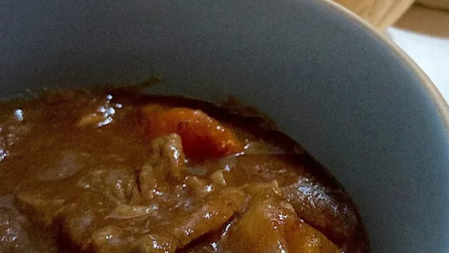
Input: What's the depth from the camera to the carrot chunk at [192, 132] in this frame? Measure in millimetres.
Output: Approximately 235mm
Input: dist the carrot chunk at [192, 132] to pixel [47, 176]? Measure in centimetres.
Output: Approximately 3.7cm
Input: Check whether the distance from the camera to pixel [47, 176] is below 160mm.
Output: No
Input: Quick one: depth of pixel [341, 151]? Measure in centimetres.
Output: Approximately 21.9cm
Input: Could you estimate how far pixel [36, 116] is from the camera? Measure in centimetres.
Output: Approximately 23.8cm
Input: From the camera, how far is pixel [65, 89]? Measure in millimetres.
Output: Approximately 243mm
